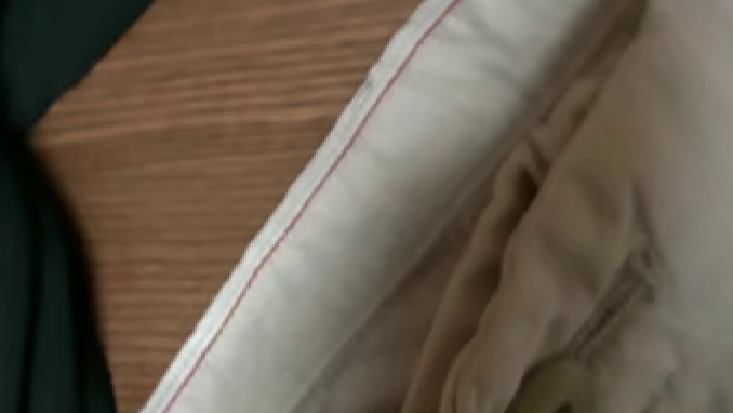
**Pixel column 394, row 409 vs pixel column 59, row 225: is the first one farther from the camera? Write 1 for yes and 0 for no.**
0

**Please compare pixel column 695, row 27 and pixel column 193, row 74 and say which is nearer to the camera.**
pixel column 695, row 27

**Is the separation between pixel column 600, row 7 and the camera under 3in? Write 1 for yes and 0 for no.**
0

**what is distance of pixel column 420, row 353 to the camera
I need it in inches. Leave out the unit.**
7.3

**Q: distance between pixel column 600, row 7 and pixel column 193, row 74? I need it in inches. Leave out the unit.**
4.4

